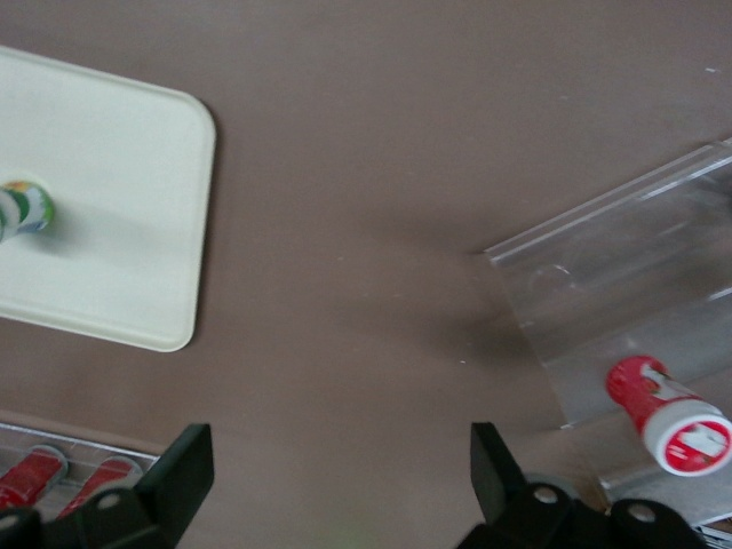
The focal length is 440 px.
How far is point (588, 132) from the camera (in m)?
0.40
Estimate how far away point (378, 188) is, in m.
0.42
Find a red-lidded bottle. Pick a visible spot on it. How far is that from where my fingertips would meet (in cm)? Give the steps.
Where the fingertips would meet: pixel (343, 426), depth ≈ 15.5 cm
Red-lidded bottle: pixel (669, 415), depth ≈ 30.4 cm
Ahead = object depth - fingertip depth = 30.4 - 15.5 = 14.9 cm
Right of the fingertips ≈ 21.7 cm
Down from the fingertips ≈ 4.5 cm
Straight-line distance = √(ahead² + right² + down²) = √(14.9² + 21.7² + 4.5²) = 26.7 cm
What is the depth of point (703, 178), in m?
0.41
